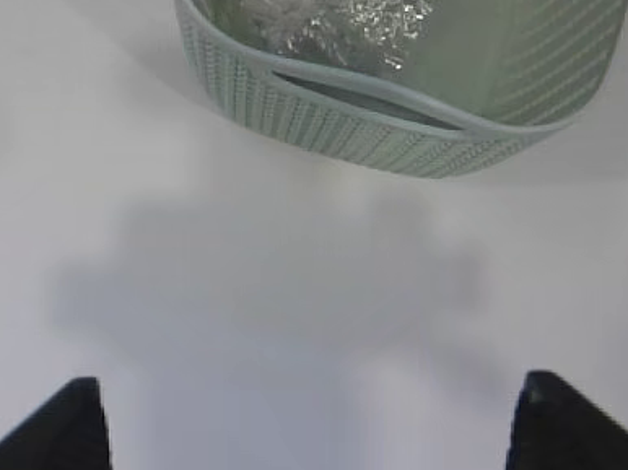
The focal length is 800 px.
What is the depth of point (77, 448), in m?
0.102
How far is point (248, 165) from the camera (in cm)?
32.8
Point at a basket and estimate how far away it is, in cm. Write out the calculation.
Pixel: (329, 132)
Edges: (179, 24), (622, 24)
Apparent span = 622 - 179 = 443 px
Actual span ≈ 14.5 cm
Distance from the camera = focal length × actual span / apparent span = 800 × 14.5 / 443 = 26.2 cm
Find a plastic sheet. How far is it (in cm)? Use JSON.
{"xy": [313, 2], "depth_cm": 32.1}
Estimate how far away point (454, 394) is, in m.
0.317
